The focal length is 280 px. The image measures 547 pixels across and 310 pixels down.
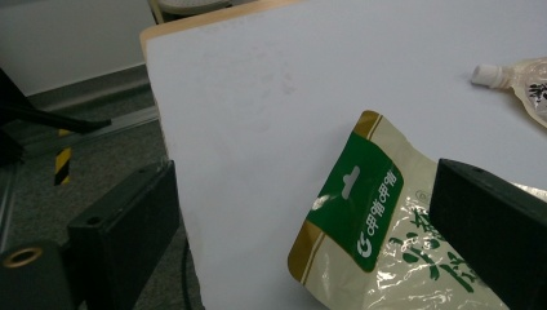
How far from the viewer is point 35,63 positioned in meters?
1.100

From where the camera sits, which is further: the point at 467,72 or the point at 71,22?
the point at 71,22

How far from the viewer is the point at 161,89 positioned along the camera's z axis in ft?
0.932

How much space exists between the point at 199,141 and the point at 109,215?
0.573ft

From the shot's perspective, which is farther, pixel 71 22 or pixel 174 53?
pixel 71 22

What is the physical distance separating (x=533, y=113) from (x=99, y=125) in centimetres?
136.2

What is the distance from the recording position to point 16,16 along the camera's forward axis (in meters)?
0.992

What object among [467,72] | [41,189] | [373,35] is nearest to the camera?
[467,72]

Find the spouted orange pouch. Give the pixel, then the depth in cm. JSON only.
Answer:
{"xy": [516, 74], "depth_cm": 24.3}

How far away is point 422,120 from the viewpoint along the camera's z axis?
9.14 inches

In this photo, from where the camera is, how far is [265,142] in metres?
0.227

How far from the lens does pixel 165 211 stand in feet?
0.277

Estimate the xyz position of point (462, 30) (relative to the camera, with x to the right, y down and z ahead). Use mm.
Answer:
(219, -145, 323)

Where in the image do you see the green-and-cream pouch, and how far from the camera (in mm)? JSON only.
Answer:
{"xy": [381, 226], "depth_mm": 167}

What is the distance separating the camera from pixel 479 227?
0.076 m

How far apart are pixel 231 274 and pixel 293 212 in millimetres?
54

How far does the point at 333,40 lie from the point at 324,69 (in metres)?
0.060

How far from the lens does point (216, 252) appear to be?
6.73 inches

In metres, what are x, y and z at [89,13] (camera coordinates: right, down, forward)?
(-0.728, -0.559, 1.097)
